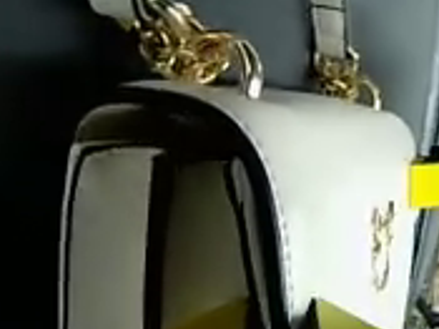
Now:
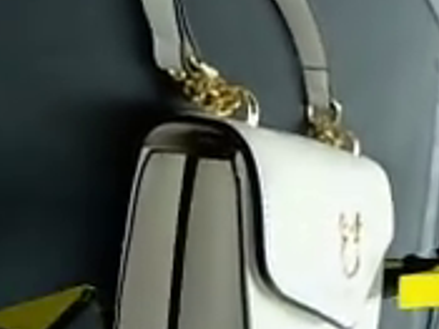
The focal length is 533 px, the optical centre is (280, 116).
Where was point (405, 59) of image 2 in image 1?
out of view
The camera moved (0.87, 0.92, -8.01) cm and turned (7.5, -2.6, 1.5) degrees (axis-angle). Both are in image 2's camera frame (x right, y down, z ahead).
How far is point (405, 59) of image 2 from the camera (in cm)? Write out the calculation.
In image 1: out of view, so can't triangulate
Depth by eye ≈ 63.0 cm
